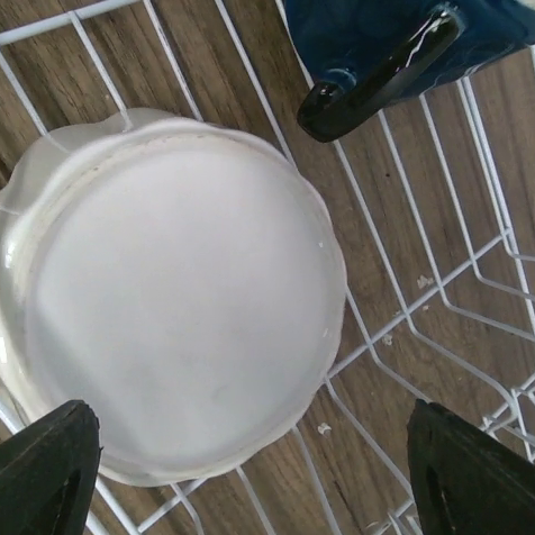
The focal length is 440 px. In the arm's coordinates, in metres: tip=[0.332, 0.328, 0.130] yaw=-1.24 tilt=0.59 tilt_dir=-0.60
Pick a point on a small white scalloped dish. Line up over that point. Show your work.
Small white scalloped dish: pixel (159, 292)
Where the gripper would land: (181, 367)
Offset right in the picture ~ -0.006 m
Offset up in the picture ~ 0.024 m
Picture right, in the arm's axes = (cos(yaw), sin(yaw)) = (cos(-1.24), sin(-1.24)) = (0.325, -0.946)
Picture up, in the arm's axes = (-sin(yaw), cos(yaw)) = (0.946, 0.325)
Move = offset right * picture right + offset up * picture up = -0.006 * (0.325, -0.946) + 0.024 * (0.946, 0.325) = (0.021, 0.013) m
New position = tip + move = (0.332, 0.328) + (0.021, 0.013) = (0.353, 0.341) m
Length of the move = sqrt(0.021**2 + 0.013**2) = 0.025 m
Lined up before moving (within 0.02 m)? 0.025 >= 0.02, so no
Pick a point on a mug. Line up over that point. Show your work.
Mug: pixel (395, 29)
Where the gripper would land: (181, 367)
Offset right in the picture ~ 0.082 m
Offset up in the picture ~ 0.116 m
Picture right, in the arm's axes = (cos(yaw), sin(yaw)) = (cos(-1.24), sin(-1.24)) = (0.325, -0.946)
Picture up, in the arm's axes = (-sin(yaw), cos(yaw)) = (0.946, 0.325)
Move = offset right * picture right + offset up * picture up = 0.082 * (0.325, -0.946) + 0.116 * (0.946, 0.325) = (0.136, -0.040) m
New position = tip + move = (0.332, 0.328) + (0.136, -0.040) = (0.468, 0.288) m
Length of the move = sqrt(0.136**2 + (-0.040)**2) = 0.142 m
Lined up before moving (within 0.02 m)? 0.142 >= 0.02, so no
